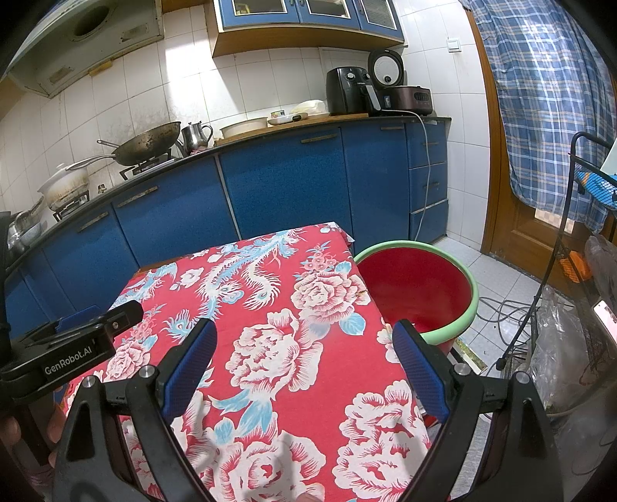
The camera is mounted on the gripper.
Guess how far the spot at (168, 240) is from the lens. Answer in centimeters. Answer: 69.3 centimeters.
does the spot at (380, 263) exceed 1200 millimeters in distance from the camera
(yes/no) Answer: No.
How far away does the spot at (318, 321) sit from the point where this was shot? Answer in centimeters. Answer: 30.1 centimeters.
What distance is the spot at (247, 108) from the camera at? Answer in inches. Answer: 41.6 inches.
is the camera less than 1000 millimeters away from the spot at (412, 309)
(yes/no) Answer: Yes.
